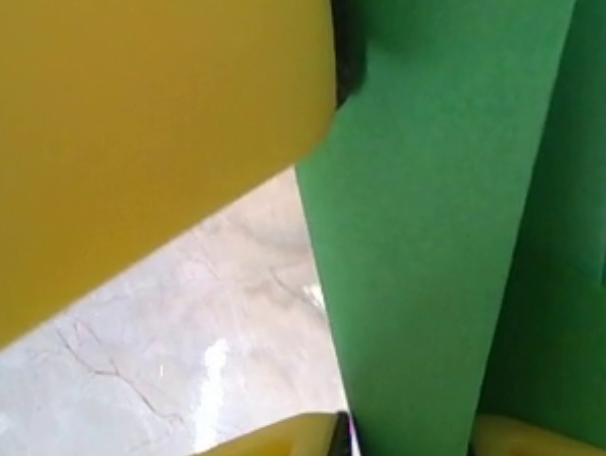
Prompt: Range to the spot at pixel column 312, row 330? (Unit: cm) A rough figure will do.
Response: About 11 centimeters

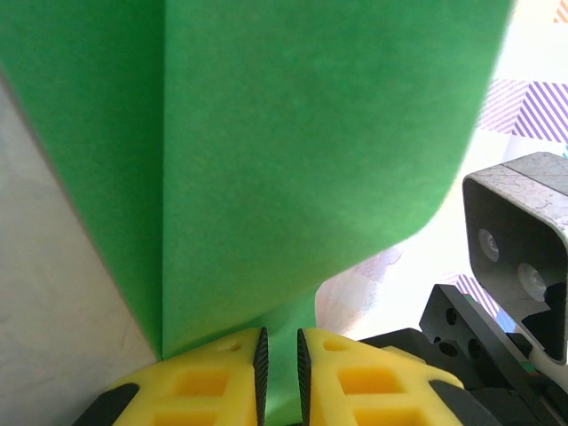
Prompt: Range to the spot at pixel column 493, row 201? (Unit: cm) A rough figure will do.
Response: About 10 centimeters

